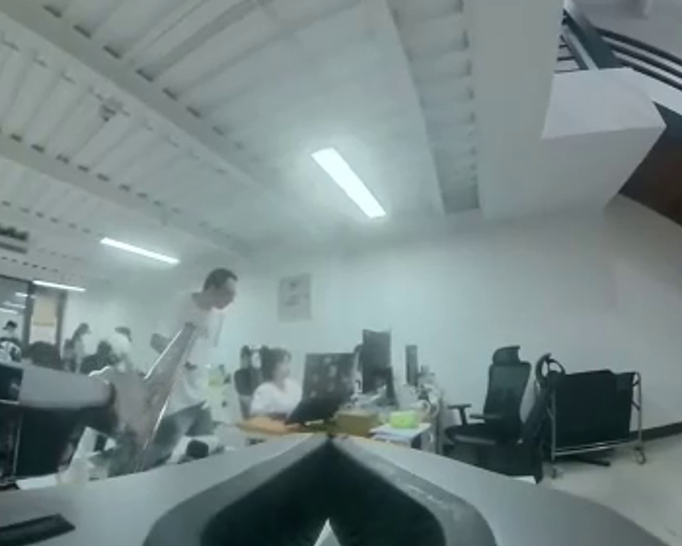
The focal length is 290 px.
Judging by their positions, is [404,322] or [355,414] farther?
[404,322]

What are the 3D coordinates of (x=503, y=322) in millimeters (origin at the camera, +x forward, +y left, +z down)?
(3582, -2136, 636)

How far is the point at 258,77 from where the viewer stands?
2136mm

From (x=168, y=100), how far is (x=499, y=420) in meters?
4.05

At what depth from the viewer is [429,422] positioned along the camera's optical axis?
2.01 m

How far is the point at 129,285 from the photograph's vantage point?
18.150 ft

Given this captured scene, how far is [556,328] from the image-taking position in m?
3.30

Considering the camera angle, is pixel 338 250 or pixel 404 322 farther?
pixel 338 250

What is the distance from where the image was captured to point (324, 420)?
1.89 meters

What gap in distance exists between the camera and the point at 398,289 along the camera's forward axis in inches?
164.13

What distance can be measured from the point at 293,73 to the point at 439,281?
121.96 inches

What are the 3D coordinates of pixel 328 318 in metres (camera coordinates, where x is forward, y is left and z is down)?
(4.353, 0.189, 0.684)

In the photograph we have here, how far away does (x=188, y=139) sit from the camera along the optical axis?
2.45m

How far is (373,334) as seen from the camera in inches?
81.24

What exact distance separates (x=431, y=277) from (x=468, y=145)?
181.0cm

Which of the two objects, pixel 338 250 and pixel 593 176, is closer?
pixel 593 176

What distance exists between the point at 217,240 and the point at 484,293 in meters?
4.33
